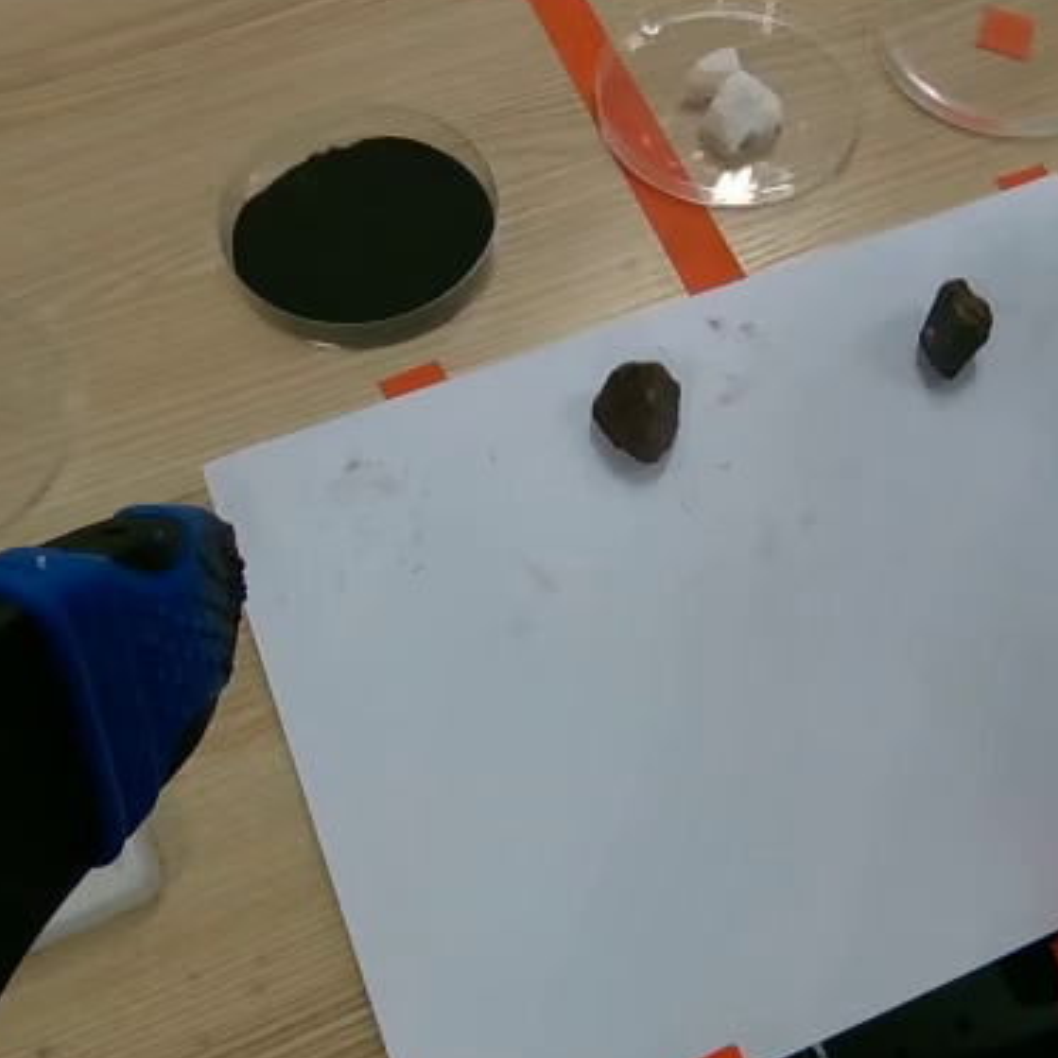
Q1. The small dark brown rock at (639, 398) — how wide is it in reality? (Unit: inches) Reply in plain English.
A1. The small dark brown rock at (639, 398) is roughly 0.9 inches across.

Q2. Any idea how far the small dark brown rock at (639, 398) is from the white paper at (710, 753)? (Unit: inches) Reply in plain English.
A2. A string stretched from the small dark brown rock at (639, 398) to the white paper at (710, 753) would measure 4.0 inches.

